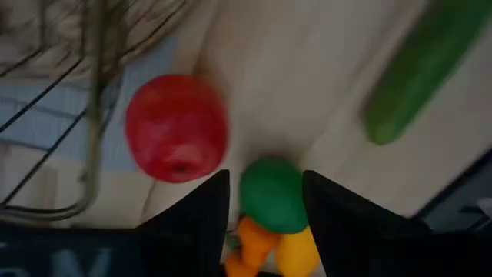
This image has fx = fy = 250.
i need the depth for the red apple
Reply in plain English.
The depth is 0.163 m.

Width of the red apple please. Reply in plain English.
Maybe 0.072 m.

